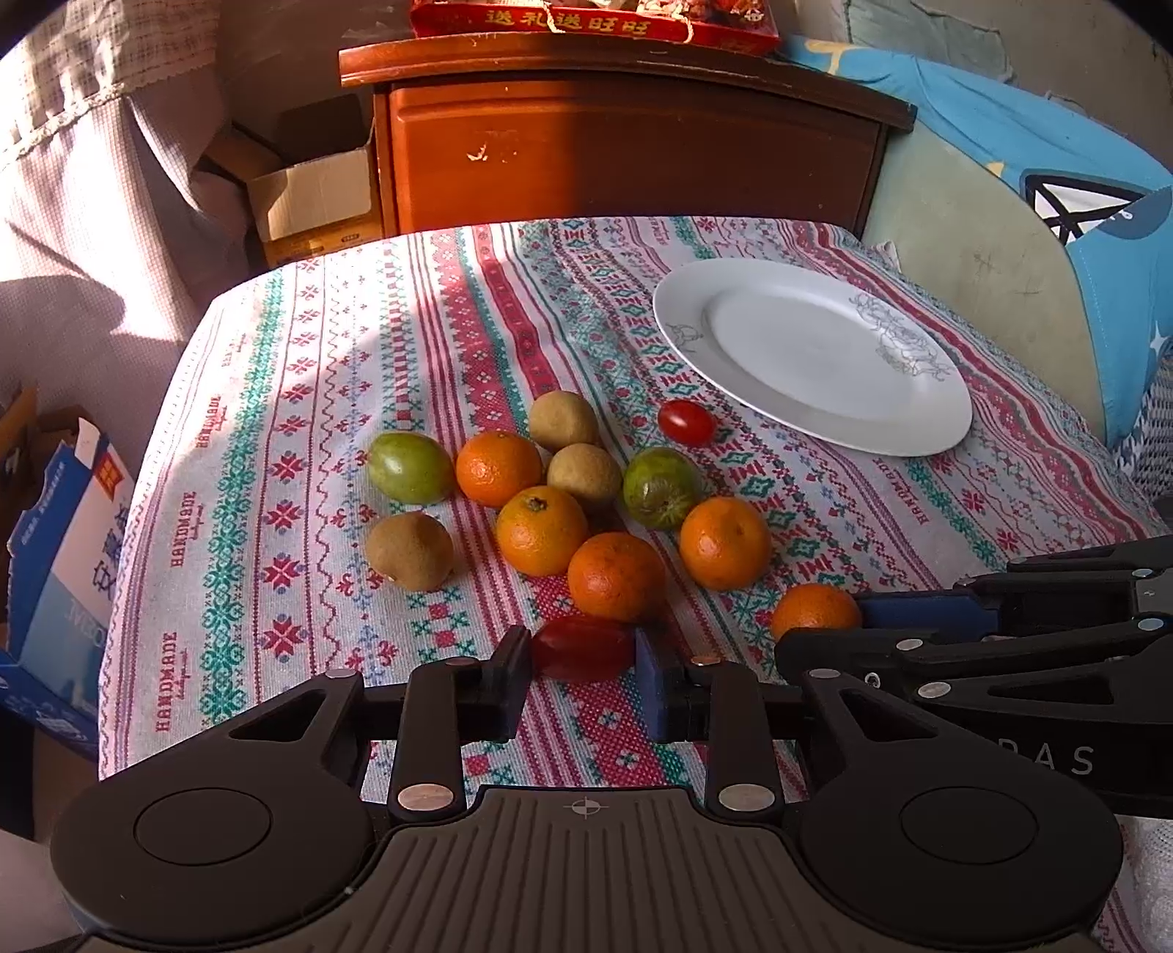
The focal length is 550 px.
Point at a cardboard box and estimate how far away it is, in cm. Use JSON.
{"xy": [308, 197], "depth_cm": 41.5}
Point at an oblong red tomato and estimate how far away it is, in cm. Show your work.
Position in the image: (582, 648)
Endpoints: (580, 614), (585, 683)
Size in the image = sqrt((585 - 580)**2 + (683 - 614)**2) = 69 px
Real size ~ 2.1 cm
Distance = focal length * real size / size in the image = 550 * 2.1 / 69 = 16.7 cm
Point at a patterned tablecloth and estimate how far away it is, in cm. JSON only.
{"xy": [308, 410], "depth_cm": 24.3}
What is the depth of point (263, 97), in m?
0.497
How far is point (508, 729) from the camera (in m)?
0.102
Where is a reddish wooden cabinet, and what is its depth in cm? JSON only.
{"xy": [624, 147], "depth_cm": 36.0}
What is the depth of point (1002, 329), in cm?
34.5
